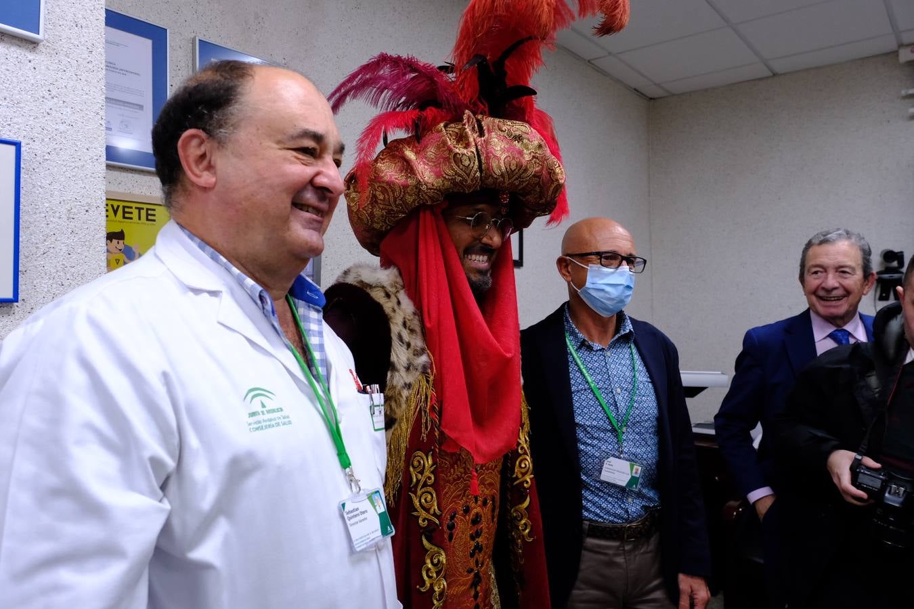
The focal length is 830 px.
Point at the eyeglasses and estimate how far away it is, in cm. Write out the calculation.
Location: (616, 260)
Edge pixels: (566, 254), (646, 266)
Size in the image = √((646 - 566)² + (266 - 254)²) = 81 px
Physical size ≈ 16.7 cm
Distance from the camera = focal length · physical size / size in the image = 830 · 16.7 / 81 = 171.1 cm
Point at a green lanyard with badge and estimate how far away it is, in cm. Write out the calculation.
Location: (359, 504)
Edge pixels: (286, 296), (374, 544)
Size in the image = √((374 - 286)² + (544 - 296)²) = 263 px
Physical size ≈ 32.4 cm
Distance from the camera = focal length · physical size / size in the image = 830 · 32.4 / 263 = 102.3 cm
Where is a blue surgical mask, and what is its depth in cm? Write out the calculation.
Location: (606, 287)
Edge pixels: (572, 282), (631, 295)
Size in the image = √((631 - 572)² + (295 - 282)²) = 60 px
Physical size ≈ 12.0 cm
Distance from the camera = focal length · physical size / size in the image = 830 · 12.0 / 60 = 166.0 cm
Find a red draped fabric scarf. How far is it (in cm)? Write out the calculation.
Location: (464, 335)
Edge pixels: (422, 207), (502, 455)
Size in the image = √((502 - 422)² + (455 - 207)²) = 261 px
Physical size ≈ 43.2 cm
Distance from the camera = focal length · physical size / size in the image = 830 · 43.2 / 261 = 137.4 cm
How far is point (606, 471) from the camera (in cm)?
153.4
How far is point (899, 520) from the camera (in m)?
1.255
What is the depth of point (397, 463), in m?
1.283
